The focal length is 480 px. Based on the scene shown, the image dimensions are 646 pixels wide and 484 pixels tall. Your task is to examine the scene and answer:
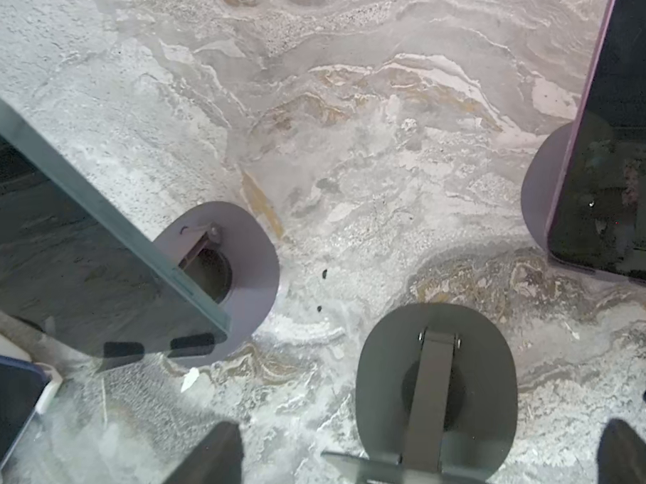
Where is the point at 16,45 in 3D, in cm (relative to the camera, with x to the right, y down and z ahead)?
(-21.8, -13.9, 38.5)

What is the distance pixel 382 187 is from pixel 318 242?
0.047m

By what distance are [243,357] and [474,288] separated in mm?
130

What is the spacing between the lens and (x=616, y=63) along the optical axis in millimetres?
141

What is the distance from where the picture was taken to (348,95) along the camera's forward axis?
0.969 feet

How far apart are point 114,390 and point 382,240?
6.56 inches

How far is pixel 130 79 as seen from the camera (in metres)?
0.348

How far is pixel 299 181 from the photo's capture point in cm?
29.5

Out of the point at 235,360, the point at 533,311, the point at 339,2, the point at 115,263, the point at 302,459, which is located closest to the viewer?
the point at 115,263

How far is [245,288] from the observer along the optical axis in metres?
0.291

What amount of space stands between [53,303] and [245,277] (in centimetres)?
10.1

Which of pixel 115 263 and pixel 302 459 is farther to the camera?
pixel 302 459

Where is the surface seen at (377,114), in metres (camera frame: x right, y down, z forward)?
(0.034, -0.074, 0.287)

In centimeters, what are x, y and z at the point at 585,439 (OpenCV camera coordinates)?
(12.7, 8.9, 22.3)

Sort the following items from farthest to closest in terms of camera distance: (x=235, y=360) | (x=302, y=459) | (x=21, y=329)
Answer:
(x=21, y=329)
(x=235, y=360)
(x=302, y=459)

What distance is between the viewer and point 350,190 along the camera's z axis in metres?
0.283

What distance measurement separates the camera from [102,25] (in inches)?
14.41

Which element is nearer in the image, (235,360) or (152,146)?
(235,360)

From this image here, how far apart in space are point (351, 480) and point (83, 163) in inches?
9.81

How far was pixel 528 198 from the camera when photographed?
0.820ft

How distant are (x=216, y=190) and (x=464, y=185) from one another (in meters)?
0.151

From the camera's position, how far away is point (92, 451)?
0.989 feet

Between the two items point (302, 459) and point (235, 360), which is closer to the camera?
point (302, 459)
